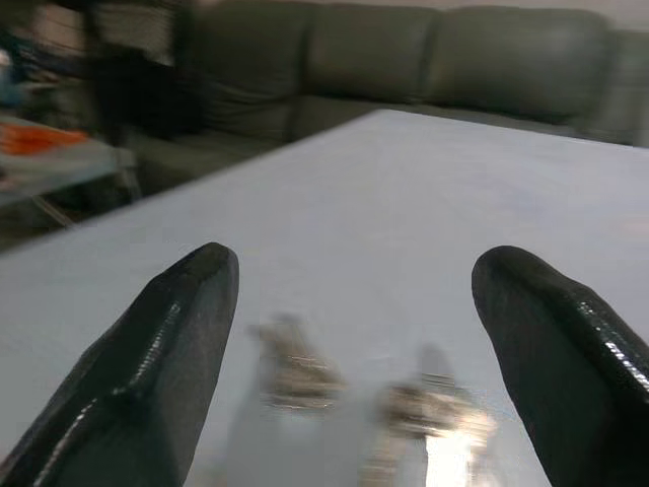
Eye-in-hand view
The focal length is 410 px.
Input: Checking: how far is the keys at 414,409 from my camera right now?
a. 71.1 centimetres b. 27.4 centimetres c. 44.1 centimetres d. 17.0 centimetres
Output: d.
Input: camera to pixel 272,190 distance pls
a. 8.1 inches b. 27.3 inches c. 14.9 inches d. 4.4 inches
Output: c.
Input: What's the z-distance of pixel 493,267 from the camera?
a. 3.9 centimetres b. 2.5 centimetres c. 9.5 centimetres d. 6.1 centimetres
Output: c.
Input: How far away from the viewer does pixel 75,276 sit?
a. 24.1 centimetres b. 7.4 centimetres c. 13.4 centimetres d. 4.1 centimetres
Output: a.
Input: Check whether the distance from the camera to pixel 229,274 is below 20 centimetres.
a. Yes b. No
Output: a.
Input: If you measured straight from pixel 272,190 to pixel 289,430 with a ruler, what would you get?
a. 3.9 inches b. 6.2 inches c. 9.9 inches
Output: c.
